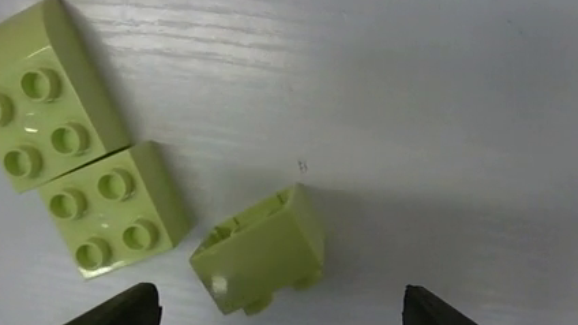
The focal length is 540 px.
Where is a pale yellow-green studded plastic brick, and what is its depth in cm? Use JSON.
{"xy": [32, 86], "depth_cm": 14.5}
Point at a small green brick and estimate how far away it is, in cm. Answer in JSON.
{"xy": [265, 250], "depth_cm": 14.4}
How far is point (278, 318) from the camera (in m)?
0.181
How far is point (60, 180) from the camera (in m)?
0.152
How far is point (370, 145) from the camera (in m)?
0.162
